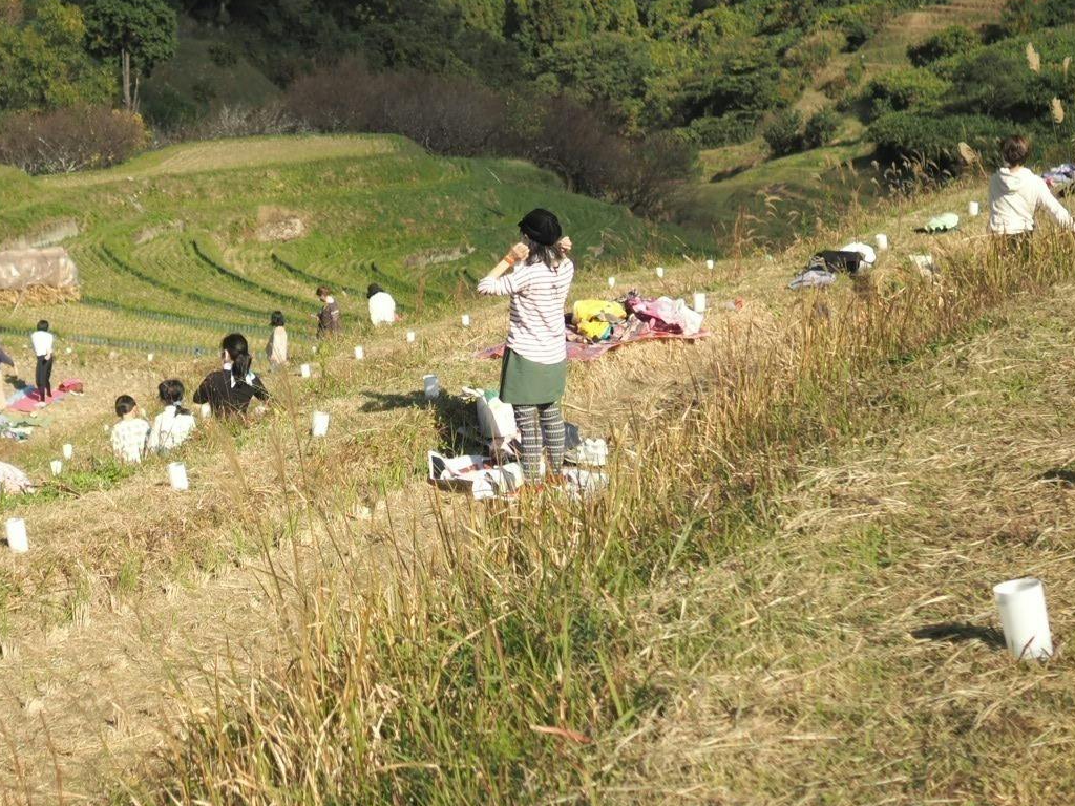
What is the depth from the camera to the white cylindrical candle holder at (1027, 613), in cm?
387.3
